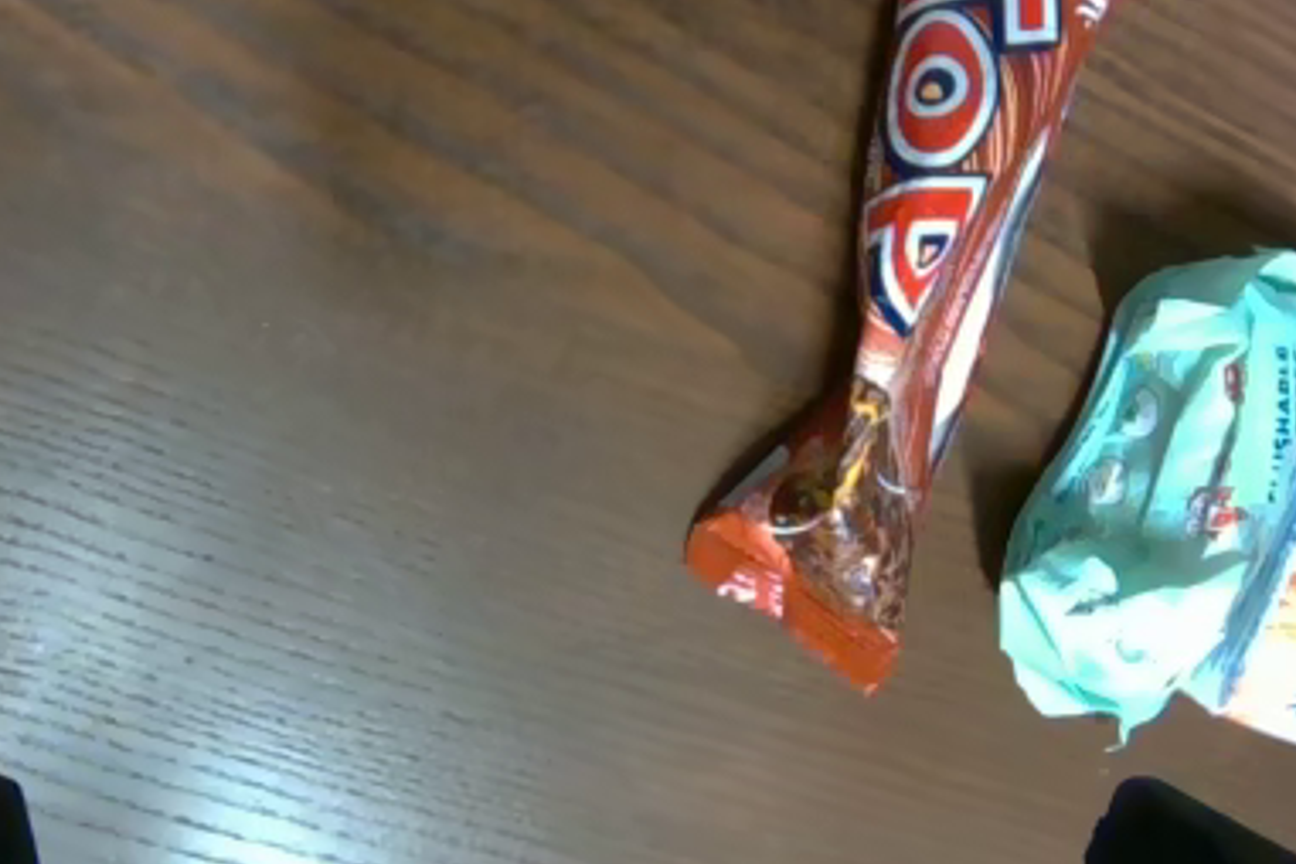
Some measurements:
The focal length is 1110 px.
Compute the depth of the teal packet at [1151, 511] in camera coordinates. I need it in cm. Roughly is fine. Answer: 25
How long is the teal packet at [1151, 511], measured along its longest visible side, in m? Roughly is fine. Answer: 0.11
